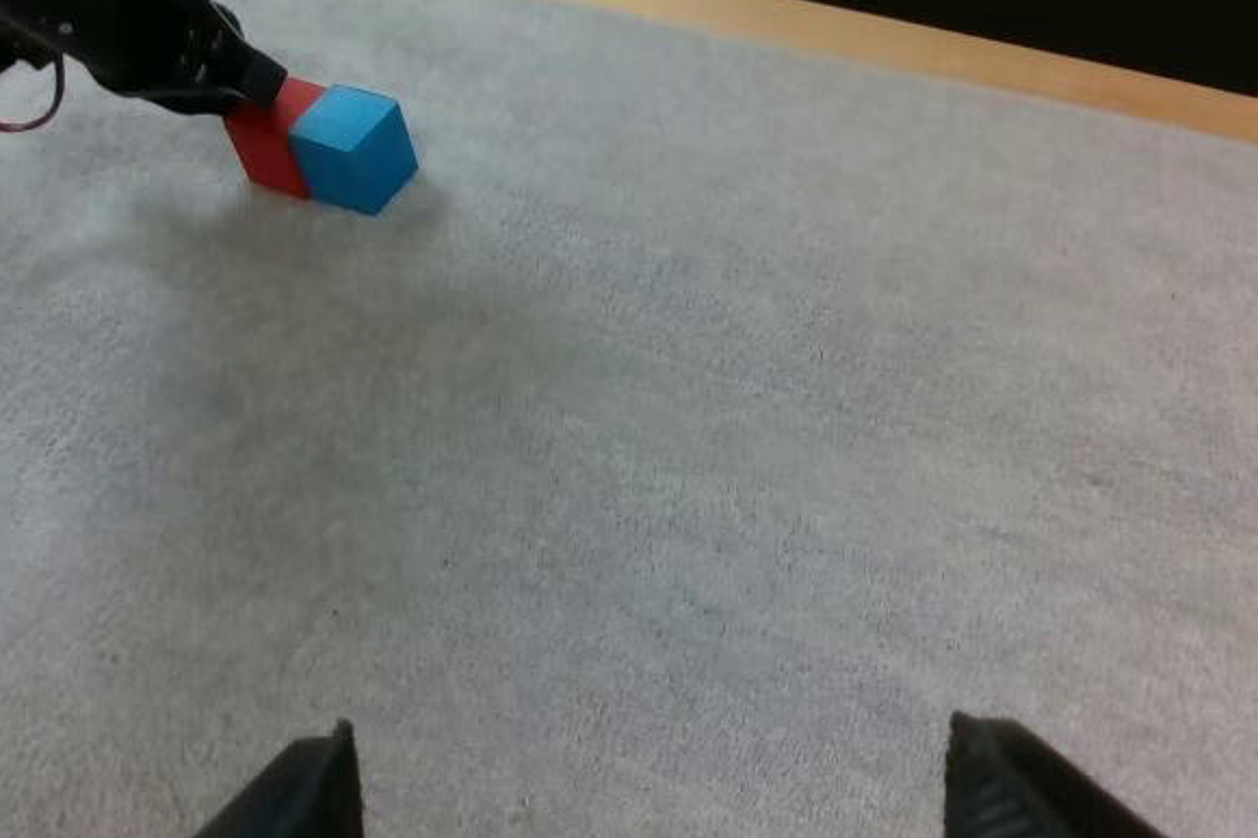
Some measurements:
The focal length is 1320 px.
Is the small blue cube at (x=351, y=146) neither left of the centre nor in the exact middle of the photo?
no

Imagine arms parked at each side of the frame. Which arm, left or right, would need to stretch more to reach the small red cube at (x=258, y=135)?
right

